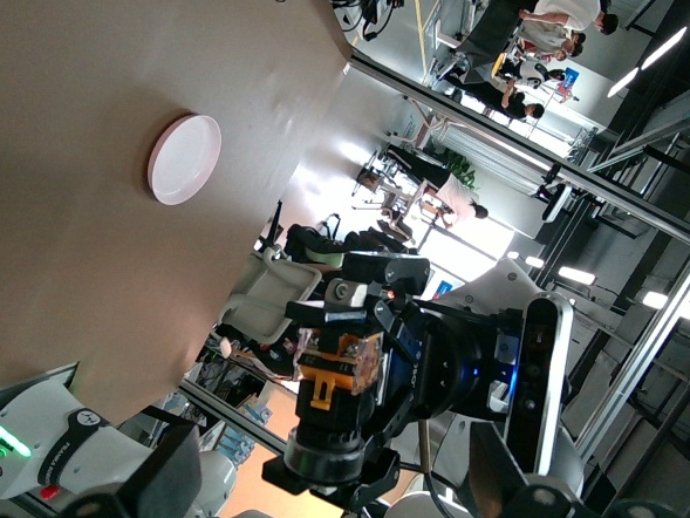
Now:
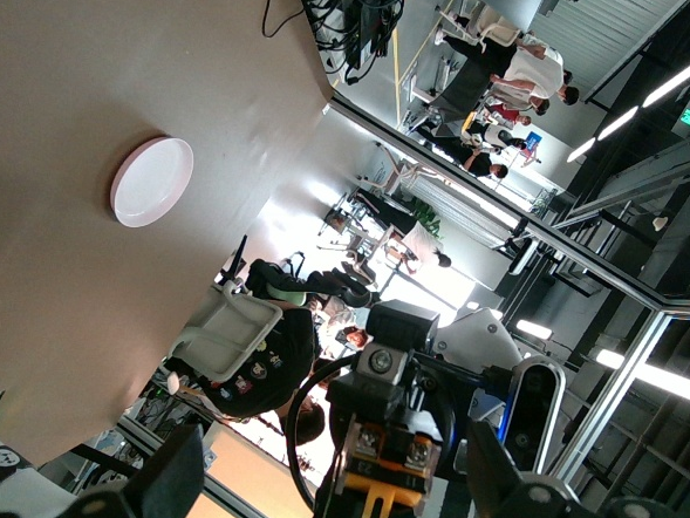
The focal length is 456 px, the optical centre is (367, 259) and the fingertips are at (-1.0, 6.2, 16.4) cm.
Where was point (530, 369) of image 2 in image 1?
[532, 304]
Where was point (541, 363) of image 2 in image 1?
[543, 297]
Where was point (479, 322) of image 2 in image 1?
[500, 272]
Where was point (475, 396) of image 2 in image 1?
[500, 341]
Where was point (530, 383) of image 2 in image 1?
[535, 318]
